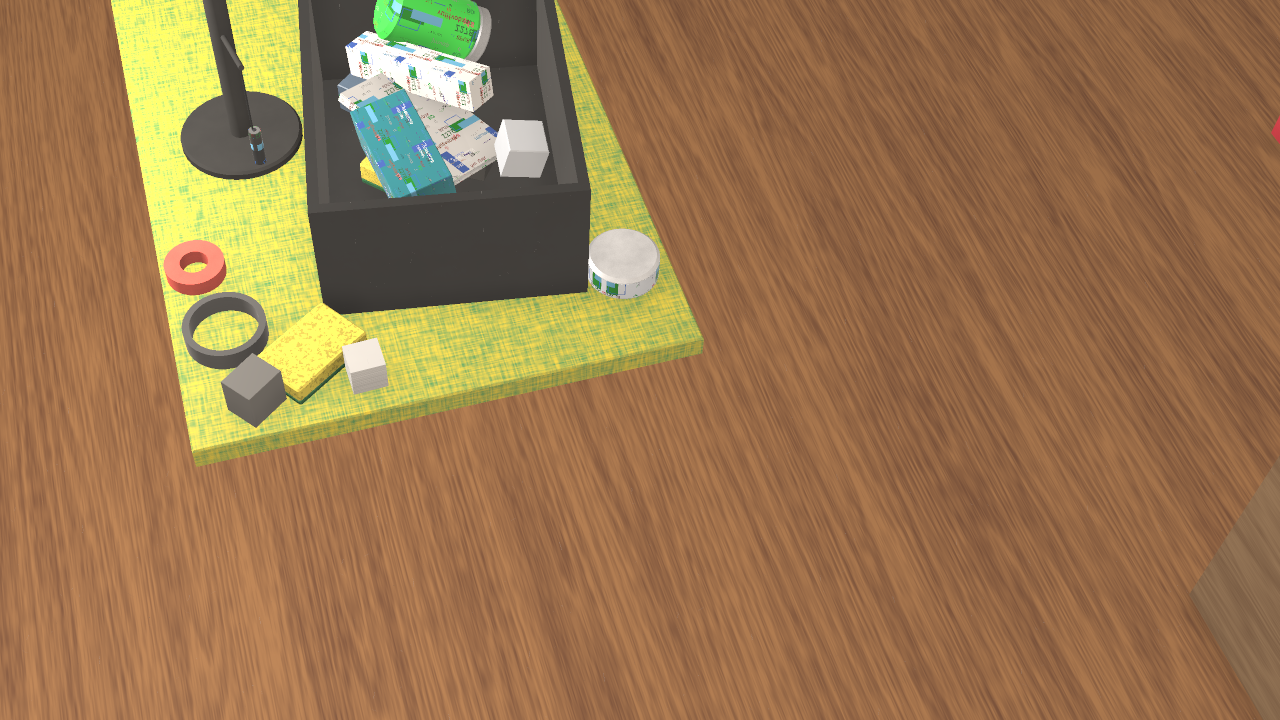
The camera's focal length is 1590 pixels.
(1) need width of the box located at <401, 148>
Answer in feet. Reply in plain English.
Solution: Approximately 0.2 ft.
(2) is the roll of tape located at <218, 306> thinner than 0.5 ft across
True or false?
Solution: True.
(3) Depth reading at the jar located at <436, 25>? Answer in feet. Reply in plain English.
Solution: I'd say 6.1 ft.
